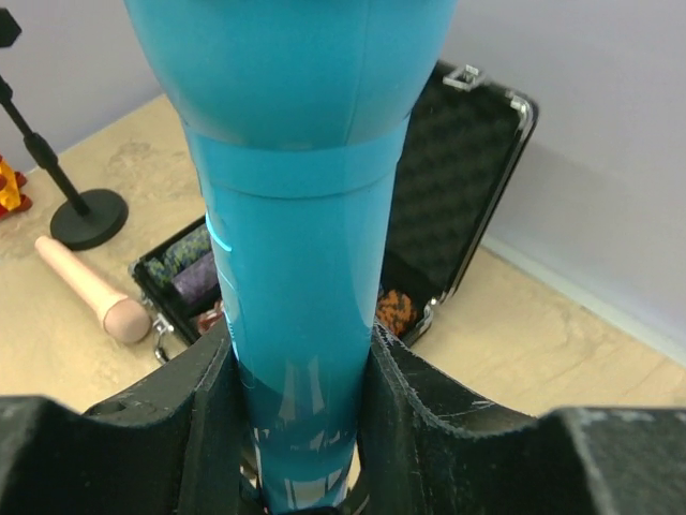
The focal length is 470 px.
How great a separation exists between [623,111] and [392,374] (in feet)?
1.293

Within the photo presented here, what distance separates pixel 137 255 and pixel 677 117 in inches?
22.80

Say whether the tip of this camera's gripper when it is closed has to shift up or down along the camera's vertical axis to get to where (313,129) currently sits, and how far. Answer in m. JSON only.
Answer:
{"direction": "up", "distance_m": 0.045}

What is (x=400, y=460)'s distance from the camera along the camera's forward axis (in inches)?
2.98

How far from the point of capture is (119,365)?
0.499 metres

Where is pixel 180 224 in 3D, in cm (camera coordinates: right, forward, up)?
(-22.4, 62.5, 4.5)

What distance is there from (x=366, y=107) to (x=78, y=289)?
570 mm

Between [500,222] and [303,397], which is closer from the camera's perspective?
[303,397]

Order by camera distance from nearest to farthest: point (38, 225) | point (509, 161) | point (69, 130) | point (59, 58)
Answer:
point (509, 161), point (38, 225), point (59, 58), point (69, 130)

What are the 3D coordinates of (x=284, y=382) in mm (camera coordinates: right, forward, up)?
(-13, 101, -27)

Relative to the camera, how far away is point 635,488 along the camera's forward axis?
0.032 m

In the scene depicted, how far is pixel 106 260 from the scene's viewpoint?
0.595m

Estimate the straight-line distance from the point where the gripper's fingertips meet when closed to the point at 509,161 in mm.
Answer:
297

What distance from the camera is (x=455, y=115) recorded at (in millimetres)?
410

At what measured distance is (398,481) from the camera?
7.7 cm

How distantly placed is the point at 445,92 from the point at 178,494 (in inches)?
15.92

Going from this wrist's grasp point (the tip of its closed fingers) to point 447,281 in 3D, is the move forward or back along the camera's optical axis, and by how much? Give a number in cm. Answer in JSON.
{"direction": "forward", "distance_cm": 32.3}

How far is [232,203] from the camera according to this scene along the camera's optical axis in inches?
2.92

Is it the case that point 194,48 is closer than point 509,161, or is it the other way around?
point 194,48

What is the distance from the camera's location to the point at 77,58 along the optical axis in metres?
0.741

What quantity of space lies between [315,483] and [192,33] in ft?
0.377

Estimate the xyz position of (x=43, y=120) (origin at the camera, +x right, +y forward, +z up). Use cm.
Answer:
(-50.8, 74.9, 23.2)

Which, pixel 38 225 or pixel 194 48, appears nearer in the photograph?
pixel 194 48

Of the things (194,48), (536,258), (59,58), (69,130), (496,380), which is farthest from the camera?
(69,130)

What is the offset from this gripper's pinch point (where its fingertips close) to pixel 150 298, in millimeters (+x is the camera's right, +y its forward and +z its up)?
(-203, 359, -18)

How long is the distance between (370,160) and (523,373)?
0.450 metres

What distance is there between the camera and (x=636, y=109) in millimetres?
388
